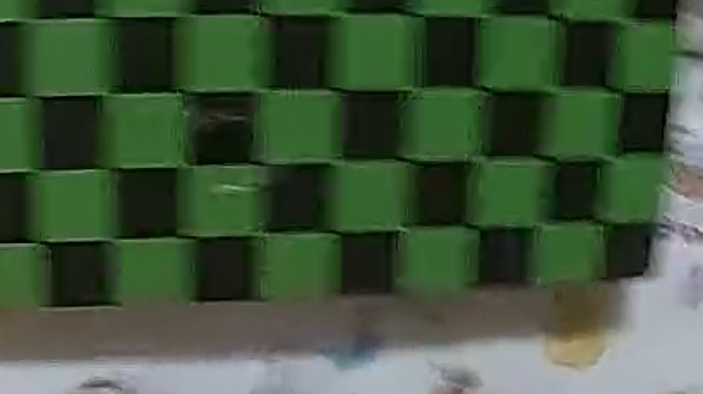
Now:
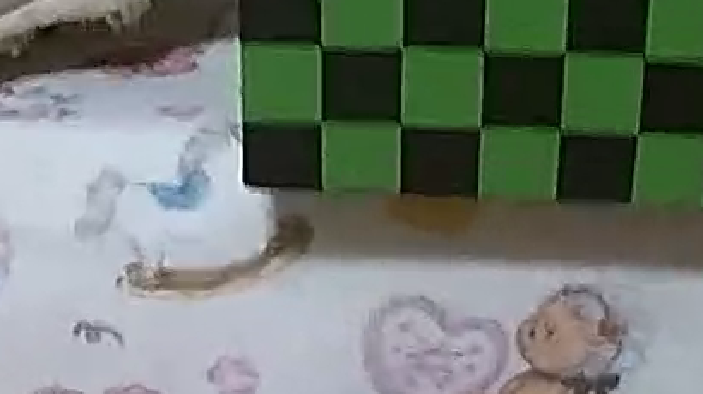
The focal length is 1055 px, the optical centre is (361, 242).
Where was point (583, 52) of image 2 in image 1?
[52, 168]
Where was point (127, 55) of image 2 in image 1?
out of view
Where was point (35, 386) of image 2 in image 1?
out of view
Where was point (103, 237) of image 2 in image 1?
out of view
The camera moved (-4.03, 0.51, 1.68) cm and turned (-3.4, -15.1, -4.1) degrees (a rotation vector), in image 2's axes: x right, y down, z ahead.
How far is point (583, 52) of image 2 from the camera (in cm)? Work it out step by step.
Same point in image 1: (52, 168)
Lens distortion: too large to triangulate
Depth by eye: about 16.7 cm
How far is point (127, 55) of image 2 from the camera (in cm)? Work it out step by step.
Same point in image 1: out of view, so can't triangulate
Depth by eye: about 25.5 cm
